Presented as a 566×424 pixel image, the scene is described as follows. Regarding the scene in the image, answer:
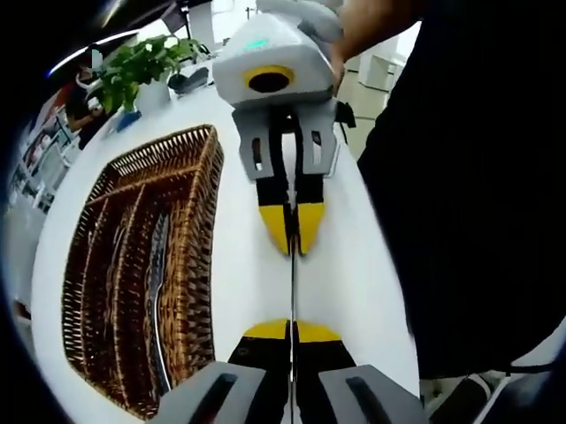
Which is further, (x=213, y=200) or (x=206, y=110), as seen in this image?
(x=206, y=110)

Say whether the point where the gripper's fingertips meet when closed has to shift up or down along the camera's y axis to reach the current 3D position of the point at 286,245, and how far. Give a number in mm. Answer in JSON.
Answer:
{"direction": "up", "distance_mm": 37}

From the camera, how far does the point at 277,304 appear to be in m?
0.159

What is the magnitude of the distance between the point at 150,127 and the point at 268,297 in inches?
20.95

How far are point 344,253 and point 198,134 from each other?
254mm

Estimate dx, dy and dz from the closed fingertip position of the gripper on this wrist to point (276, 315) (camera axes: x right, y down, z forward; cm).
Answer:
(-1.3, 2.6, 3.0)

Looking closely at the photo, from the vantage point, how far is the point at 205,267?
0.532 ft

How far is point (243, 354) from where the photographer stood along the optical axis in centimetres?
6.5

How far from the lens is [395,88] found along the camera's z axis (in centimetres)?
14.6

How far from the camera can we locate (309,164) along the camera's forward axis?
13.7 cm

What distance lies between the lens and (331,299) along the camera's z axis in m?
0.161

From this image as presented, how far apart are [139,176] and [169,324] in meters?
0.258

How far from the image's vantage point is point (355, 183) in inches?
9.04

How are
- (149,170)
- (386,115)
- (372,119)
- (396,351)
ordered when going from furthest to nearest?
(372,119) > (149,170) > (386,115) > (396,351)

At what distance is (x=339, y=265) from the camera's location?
178mm

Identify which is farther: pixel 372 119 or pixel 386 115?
pixel 372 119

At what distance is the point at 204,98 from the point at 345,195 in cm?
49.9

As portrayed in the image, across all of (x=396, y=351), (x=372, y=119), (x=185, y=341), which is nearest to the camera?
(x=185, y=341)

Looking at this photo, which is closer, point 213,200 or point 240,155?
point 240,155

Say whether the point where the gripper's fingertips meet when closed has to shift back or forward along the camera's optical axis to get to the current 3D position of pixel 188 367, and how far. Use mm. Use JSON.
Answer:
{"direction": "back", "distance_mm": 36}

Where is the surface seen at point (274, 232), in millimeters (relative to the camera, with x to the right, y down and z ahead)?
(-17, 3, 157)

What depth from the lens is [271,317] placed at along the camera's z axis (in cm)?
15.3

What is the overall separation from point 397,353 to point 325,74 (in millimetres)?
231

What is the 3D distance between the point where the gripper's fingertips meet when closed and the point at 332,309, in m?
0.054

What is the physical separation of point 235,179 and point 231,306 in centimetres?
15.6

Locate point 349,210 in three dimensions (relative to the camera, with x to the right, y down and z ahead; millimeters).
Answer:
(64, -22, 209)

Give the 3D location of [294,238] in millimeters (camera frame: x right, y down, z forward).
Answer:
(1, 8, 175)
